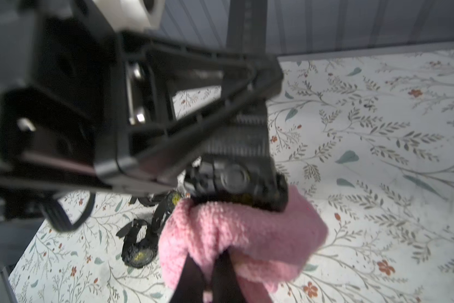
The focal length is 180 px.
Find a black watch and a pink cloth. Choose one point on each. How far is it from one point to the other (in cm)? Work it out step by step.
Black watch: pixel (237, 181), depth ~ 8.6 cm
Pink cloth: pixel (239, 235), depth ~ 7.5 cm
Offset across the image ~ 1.8 cm
Depth offset = 8.6 - 7.5 = 1.1 cm
Total distance = sqrt(offset across the image**2 + depth offset**2) = sqrt(1.8**2 + 1.1**2) = 2.1 cm
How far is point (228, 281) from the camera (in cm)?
6.3
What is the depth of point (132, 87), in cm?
8.0
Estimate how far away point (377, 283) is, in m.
0.219
